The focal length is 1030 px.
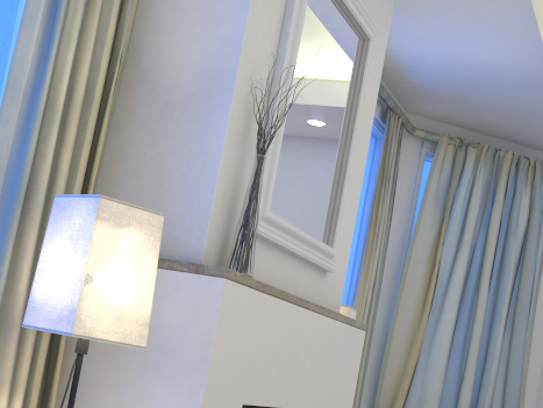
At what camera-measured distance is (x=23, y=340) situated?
8.30ft

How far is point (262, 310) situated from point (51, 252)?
80 cm

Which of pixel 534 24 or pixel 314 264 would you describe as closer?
pixel 314 264

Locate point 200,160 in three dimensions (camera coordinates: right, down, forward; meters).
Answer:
(-0.20, -0.12, 2.84)

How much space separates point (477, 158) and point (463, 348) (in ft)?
3.65

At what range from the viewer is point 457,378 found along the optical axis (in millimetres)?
5991

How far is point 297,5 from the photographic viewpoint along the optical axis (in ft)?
10.3

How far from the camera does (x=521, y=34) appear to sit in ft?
14.9

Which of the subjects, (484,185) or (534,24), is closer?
(534,24)

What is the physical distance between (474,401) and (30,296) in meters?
4.17

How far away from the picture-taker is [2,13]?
2.61 meters

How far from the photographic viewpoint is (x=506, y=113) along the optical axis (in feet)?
18.9

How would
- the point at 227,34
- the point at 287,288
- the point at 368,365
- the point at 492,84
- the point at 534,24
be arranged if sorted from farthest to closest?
the point at 368,365 → the point at 492,84 → the point at 534,24 → the point at 287,288 → the point at 227,34

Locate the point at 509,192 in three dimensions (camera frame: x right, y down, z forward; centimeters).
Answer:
(141, -6, 622)

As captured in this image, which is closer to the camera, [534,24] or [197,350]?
[197,350]

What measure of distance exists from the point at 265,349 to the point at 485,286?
328 cm

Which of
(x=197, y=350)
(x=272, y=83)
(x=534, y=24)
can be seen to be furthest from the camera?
(x=534, y=24)

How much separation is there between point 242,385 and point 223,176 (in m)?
0.59

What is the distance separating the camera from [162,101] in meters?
2.92

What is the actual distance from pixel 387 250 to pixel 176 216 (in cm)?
328

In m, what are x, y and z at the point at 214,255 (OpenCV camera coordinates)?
(-0.16, 0.14, 2.84)

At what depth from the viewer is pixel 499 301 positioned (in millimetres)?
6095

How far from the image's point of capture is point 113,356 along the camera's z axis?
8.98 feet
